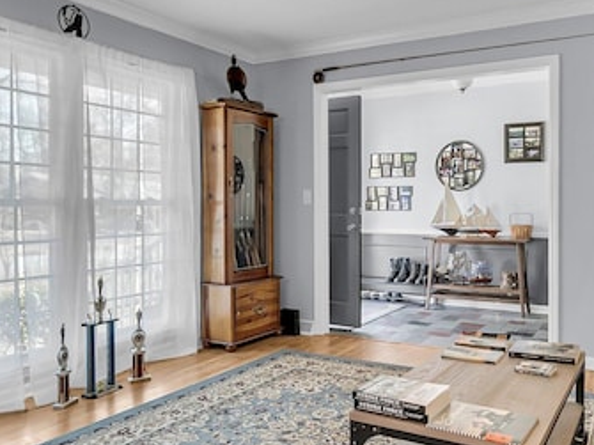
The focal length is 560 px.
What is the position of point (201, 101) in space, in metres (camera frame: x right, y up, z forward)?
(-0.74, 0.96, 4.61)

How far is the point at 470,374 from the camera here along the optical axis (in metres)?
2.08

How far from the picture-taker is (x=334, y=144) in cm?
512

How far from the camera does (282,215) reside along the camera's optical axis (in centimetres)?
508

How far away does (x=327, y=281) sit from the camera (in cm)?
494

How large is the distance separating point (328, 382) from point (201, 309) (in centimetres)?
149

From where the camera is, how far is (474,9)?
3821mm

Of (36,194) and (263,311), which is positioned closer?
(36,194)

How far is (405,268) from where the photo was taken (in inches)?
270

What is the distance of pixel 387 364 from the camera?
3.88 metres

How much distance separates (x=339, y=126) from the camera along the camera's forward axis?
510 cm

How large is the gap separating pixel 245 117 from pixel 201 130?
1.20 ft

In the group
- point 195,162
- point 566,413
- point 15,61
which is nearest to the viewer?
point 566,413

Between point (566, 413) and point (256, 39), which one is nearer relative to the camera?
point (566, 413)

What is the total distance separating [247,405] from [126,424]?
0.61 meters

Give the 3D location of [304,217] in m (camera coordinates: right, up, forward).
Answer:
(0.08, 0.04, 4.95)

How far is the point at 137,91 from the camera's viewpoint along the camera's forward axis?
13.4ft

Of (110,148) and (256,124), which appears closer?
(110,148)

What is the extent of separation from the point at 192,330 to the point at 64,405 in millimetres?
1203

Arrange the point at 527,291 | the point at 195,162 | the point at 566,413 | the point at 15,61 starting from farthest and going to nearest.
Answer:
the point at 527,291, the point at 195,162, the point at 15,61, the point at 566,413

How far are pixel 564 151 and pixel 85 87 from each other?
320 centimetres

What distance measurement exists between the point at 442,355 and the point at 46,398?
7.85 feet

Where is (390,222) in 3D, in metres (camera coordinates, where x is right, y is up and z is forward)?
(1.25, 0.00, 7.20)
